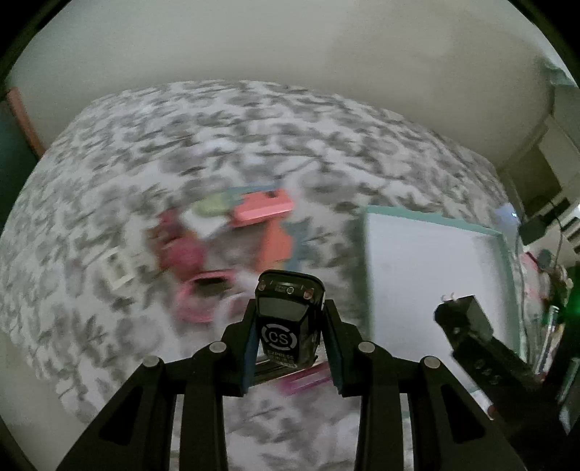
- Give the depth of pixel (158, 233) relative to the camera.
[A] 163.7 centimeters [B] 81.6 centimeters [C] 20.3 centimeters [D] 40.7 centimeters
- [C] 20.3 centimeters
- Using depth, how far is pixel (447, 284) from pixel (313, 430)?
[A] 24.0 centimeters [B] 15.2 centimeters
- [A] 24.0 centimeters
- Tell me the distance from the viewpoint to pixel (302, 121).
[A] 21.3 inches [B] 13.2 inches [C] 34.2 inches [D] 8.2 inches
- [B] 13.2 inches
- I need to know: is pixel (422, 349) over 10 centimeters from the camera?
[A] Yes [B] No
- [A] Yes
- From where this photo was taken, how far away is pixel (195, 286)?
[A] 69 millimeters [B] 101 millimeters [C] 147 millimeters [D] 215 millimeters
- [D] 215 millimeters
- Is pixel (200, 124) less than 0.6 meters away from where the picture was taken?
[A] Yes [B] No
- [A] Yes
